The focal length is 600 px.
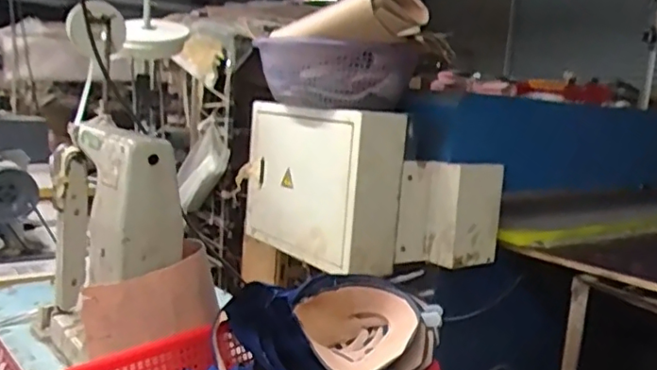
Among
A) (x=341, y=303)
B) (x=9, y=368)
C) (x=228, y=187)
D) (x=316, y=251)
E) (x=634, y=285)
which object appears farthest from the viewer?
(x=228, y=187)

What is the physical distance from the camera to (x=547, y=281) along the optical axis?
1555 millimetres

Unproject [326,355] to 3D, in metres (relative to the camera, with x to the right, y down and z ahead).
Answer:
(-0.003, 0.210, 0.736)

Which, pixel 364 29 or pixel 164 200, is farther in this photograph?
pixel 364 29

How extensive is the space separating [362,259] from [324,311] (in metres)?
0.509

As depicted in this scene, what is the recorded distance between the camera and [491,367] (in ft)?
5.238

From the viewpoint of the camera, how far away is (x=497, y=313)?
5.071ft

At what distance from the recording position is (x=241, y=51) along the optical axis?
246.9 centimetres

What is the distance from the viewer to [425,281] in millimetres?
1415

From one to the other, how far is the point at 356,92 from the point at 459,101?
267 millimetres

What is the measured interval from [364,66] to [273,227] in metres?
0.518

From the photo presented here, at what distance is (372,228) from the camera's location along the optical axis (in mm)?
1352

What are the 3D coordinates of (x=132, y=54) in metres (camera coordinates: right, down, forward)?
(-0.453, -0.302, 1.380)

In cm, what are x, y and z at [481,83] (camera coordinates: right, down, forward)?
(43.9, -29.0, 170.8)

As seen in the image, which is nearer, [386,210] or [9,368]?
[9,368]

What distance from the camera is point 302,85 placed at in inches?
53.39

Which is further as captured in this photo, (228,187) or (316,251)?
(228,187)

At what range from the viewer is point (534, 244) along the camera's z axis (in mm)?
1463

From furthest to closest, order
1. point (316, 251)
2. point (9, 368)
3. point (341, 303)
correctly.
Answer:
point (316, 251) → point (9, 368) → point (341, 303)

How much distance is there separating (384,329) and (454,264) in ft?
2.087

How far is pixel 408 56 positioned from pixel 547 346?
2.864 ft

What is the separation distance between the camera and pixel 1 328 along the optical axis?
1.101 m

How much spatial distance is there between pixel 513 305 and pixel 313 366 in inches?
36.79
